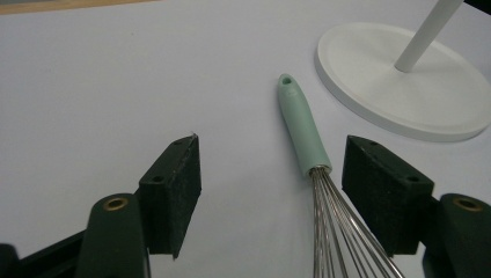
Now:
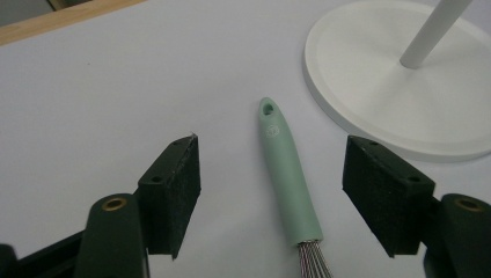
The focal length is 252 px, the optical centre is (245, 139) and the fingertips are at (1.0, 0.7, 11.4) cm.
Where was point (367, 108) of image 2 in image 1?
[370, 93]
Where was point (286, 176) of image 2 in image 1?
[302, 124]
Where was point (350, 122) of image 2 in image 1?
[355, 101]
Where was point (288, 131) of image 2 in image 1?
[304, 96]
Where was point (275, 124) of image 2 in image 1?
[293, 88]
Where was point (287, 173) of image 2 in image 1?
[303, 121]
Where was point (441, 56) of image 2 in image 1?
[428, 67]
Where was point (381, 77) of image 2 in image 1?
[379, 74]
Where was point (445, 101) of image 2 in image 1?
[431, 97]
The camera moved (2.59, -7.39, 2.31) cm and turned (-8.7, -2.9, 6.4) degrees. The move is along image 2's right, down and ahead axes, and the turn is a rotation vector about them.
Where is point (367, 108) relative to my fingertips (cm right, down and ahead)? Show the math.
Match in image 1: (370, 93)
Lens distortion: small
Corrected for the turn = (370, 93) rotated by (8.7, 2.9, -6.4) degrees = (384, 34)
Shift in y = 34 - 108 = -74 px
Pixels from centre = 34 - 139 = -105 px
Depth = (focal length * move down - pixels from centre * move ahead) / shift = (252 * (-7.39) - (-105) * 2.31) / (-74) = (-1862.28 - (-242.55)) / (-74) = -1619.73 / (-74) = 21.9 cm
Right of the camera = (x - centre x) * depth / focal length = (367 - 245) * 21.9 / 252 = 10.6 cm
Down from the camera = (y - centre y) * depth / focal length = (108 - 139) * 21.9 / 252 = -2.7 cm
From the fingertips = (right, down, depth) - fingertips = (10.6, -2.7, 21.9) - (1.0, 0.7, 11.4) = (9.6, -3.4, 10.5) cm
Between the fingers? no
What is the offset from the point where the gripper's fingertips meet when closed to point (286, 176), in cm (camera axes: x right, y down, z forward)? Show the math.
Match in image 1: (302, 124)
Lens distortion: small
Corrected for the turn = (302, 124) rotated by (8.7, 2.9, -6.4) degrees = (313, 77)
Shift in y = 77 - 176 = -99 px
Pixels from centre = 77 - 139 = -62 px
Depth = (focal length * move down - pixels from centre * move ahead) / shift = (252 * (-7.39) - (-62) * 2.31) / (-99) = (-1862.28 - (-143.22)) / (-99) = -1719.06 / (-99) = 17.4 cm
Right of the camera = (x - centre x) * depth / focal length = (286 - 245) * 17.4 / 252 = 2.8 cm
Down from the camera = (y - centre y) * depth / focal length = (176 - 139) * 17.4 / 252 = 2.6 cm
From the fingertips = (right, down, depth) - fingertips = (2.8, 2.6, 17.4) - (1.0, 0.7, 11.4) = (1.8, 1.9, 6.0) cm
Between the fingers? no
